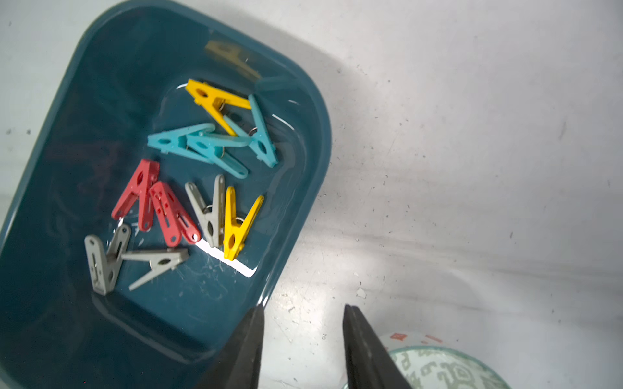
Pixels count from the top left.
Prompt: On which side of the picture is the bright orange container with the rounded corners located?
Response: The container is dark teal, on the left.

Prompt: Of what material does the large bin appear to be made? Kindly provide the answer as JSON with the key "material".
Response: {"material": "plastic"}

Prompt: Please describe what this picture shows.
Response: The picture shows several colourful clothespins lying in a dark bin on a pale surface, with two dark gripper tips at the bottom edge and part of a round, pale green and white object at the lower right.

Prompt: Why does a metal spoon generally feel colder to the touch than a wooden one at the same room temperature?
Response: Metal conducts heat away from the skin more rapidly than wood does.

Prompt: I'd like the real length of the clothespins at column 170, row 210, please. (Unit: millimetres) Say it as you would aloud.
Response: Forty-six millimetres.

